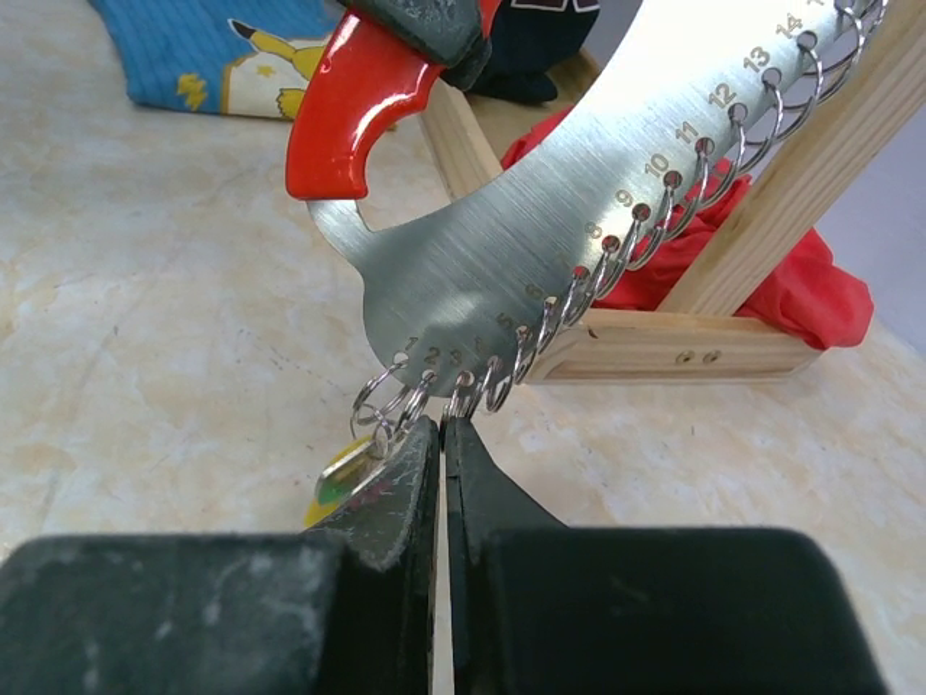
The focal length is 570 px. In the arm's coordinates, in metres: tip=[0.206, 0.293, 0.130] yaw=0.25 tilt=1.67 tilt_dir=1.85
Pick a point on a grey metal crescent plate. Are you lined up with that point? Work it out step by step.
Grey metal crescent plate: pixel (468, 271)
Going straight down, the gripper lands at: (356, 606)
Error right in the picture ≈ -0.007 m (as if seen from straight overhead; perspective puts the point's pixel right of the landing spot)
Error up in the picture ≈ 0.021 m
Picture right, in the arm's axes = (cos(yaw), sin(yaw)) = (cos(0.25), sin(0.25)) = (0.969, 0.247)
Picture up, in the arm's axes = (-sin(yaw), cos(yaw)) = (-0.247, 0.969)
Move = error right × picture right + error up × picture up = -0.007 × (0.969, 0.247) + 0.021 × (-0.247, 0.969) = (-0.012, 0.019) m
Target = tip + move = (0.206, 0.293) + (-0.012, 0.019) = (0.194, 0.312) m
Distance to move = √((-0.012)² + 0.019²) = 0.022 m
Lined up (within 0.02 m)? 0.022 ≥ 0.02, so no
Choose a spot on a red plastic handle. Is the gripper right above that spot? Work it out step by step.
Red plastic handle: pixel (371, 80)
Going straight down, the gripper lands at: (356, 606)
Error right in the picture ≈ -0.040 m (as if seen from straight overhead; perspective puts the point's pixel right of the landing spot)
Error up in the picture ≈ 0.044 m
Picture right, in the arm's axes = (cos(yaw), sin(yaw)) = (cos(0.25), sin(0.25)) = (0.969, 0.247)
Picture up, in the arm's axes = (-sin(yaw), cos(yaw)) = (-0.247, 0.969)
Move = error right × picture right + error up × picture up = -0.040 × (0.969, 0.247) + 0.044 × (-0.247, 0.969) = (-0.050, 0.033) m
Target = tip + move = (0.206, 0.293) + (-0.050, 0.033) = (0.156, 0.326) m
Distance to move = √((-0.050)² + 0.033²) = 0.060 m
Lined up (within 0.02 m)? 0.060 ≥ 0.02, so no
